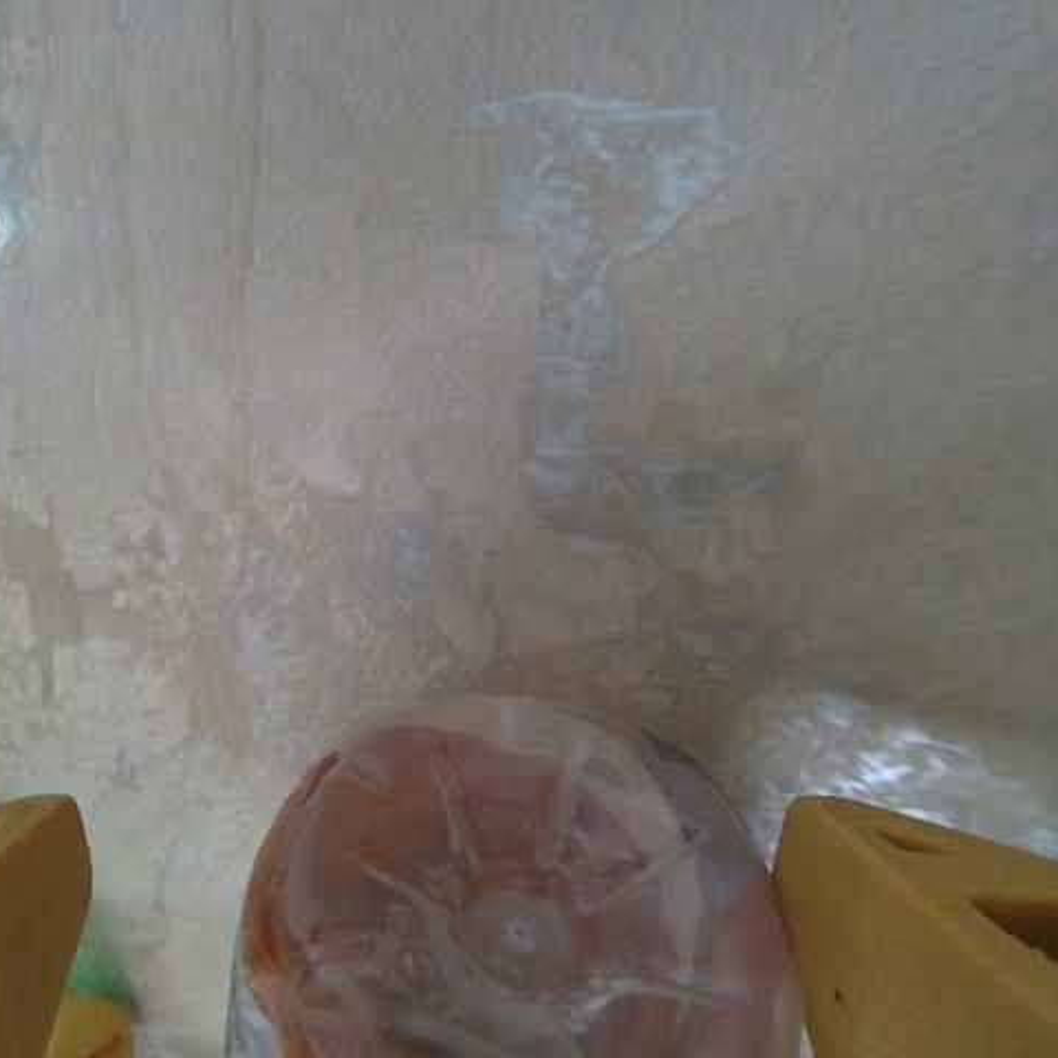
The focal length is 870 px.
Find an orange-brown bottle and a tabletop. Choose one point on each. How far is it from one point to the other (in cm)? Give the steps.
Orange-brown bottle: pixel (508, 893), depth ≈ 9.1 cm
Tabletop: pixel (386, 331), depth ≈ 12.3 cm
Offset across the image ≈ 6.8 cm
Depth offset = 12.3 − 9.1 = 3.2 cm
Straight-line distance = √(offset across the image² + depth offset²) = √(6.8² + 3.2²) = 7.5 cm
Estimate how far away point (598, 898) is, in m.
0.089
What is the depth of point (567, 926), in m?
0.089
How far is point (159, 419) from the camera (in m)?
0.153
